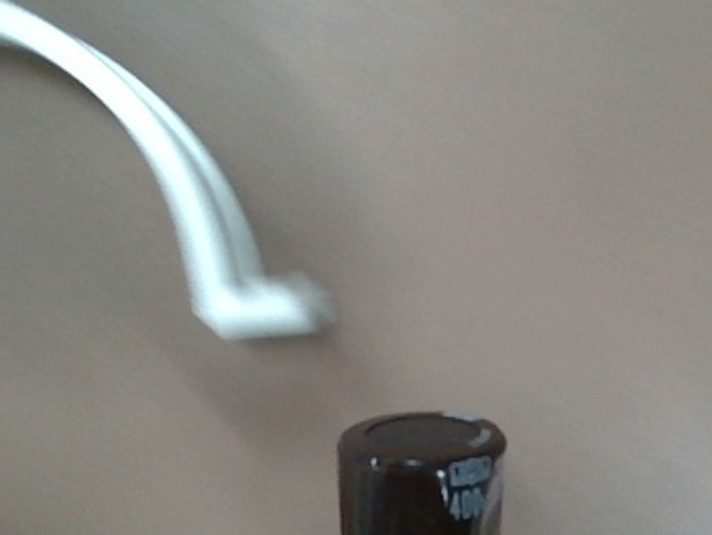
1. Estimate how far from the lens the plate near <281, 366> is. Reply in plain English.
This image doesn't seem to have a plate in it.
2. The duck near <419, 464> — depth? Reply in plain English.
I can't spot any duck.
3. Please tell me the depth of the spot at pixel <139, 175> as seen from the camera. Reply in plain English.
It's roughly 23.0 cm from the lens.
4. Where in the image can you see the white curved strip?
<127, 88>
